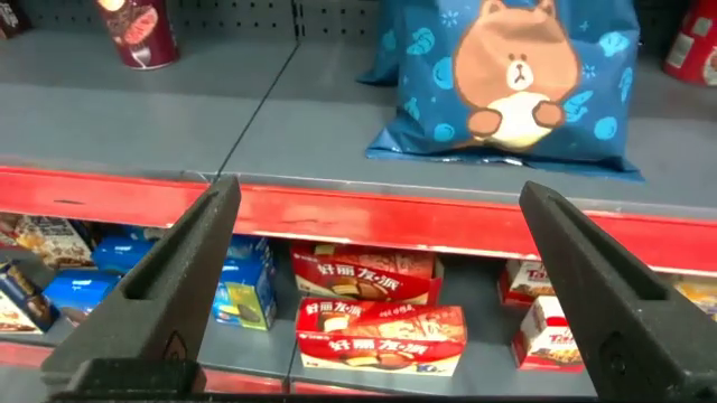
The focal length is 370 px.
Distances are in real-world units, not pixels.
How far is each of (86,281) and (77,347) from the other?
0.620 meters

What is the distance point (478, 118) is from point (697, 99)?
290 mm

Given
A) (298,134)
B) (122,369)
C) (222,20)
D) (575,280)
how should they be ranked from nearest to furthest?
1. (122,369)
2. (575,280)
3. (298,134)
4. (222,20)

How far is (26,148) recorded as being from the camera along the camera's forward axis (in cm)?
32.8

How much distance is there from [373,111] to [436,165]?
10.0 centimetres

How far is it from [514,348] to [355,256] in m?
0.304

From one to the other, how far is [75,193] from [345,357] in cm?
42.7

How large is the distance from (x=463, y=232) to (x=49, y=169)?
0.358 metres

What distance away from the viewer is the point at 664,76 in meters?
0.422

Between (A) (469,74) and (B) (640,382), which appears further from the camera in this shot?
(A) (469,74)

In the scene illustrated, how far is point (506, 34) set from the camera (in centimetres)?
25.0

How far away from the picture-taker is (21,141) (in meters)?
0.336

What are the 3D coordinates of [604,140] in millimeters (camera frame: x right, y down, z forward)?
(181, -46, 269)

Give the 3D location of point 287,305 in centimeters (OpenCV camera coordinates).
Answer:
(-13.2, 19.0, 67.5)

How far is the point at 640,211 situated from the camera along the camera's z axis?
26.9 cm

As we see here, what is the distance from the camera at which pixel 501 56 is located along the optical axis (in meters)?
0.256

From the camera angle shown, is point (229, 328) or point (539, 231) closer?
point (539, 231)

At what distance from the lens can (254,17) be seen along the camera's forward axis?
0.497m

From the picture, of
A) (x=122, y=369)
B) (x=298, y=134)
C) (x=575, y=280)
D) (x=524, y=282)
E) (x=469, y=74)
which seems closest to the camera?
(x=122, y=369)

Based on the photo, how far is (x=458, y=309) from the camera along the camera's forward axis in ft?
1.808

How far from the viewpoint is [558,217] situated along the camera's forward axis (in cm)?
10.5

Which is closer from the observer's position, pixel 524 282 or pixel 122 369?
pixel 122 369

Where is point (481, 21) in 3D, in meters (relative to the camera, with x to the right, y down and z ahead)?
(0.083, -0.123, 0.249)
